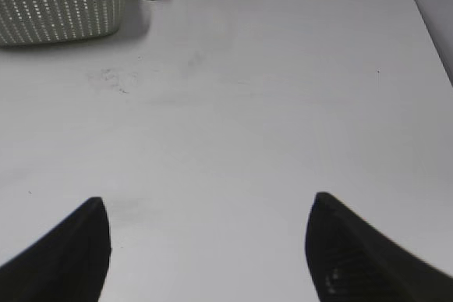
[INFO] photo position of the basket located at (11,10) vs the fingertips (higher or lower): Higher.
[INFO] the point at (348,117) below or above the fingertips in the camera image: Above.
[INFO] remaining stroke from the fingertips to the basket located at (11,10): 38.1 cm.
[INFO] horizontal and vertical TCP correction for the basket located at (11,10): Left: 22.5 cm, up: 3.2 cm.
